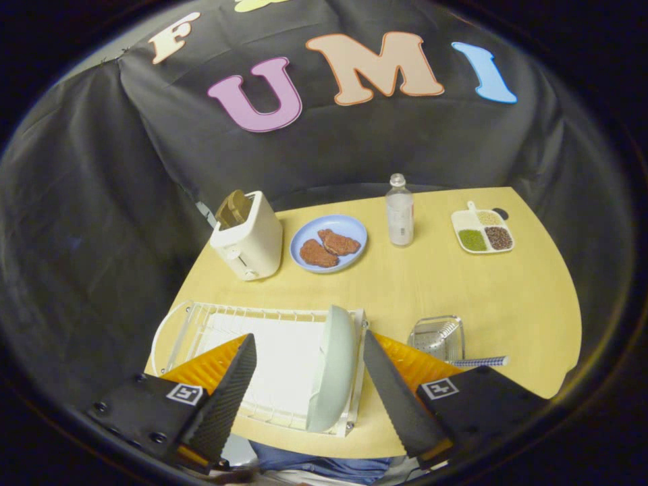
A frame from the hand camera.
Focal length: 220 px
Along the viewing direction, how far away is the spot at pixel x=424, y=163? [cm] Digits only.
68.2
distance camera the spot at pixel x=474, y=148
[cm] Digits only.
55.9
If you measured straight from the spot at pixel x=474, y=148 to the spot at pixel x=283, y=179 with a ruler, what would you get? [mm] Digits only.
743
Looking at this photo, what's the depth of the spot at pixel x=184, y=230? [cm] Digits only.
81.9
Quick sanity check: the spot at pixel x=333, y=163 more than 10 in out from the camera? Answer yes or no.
yes
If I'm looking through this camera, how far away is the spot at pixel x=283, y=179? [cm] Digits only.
84.6
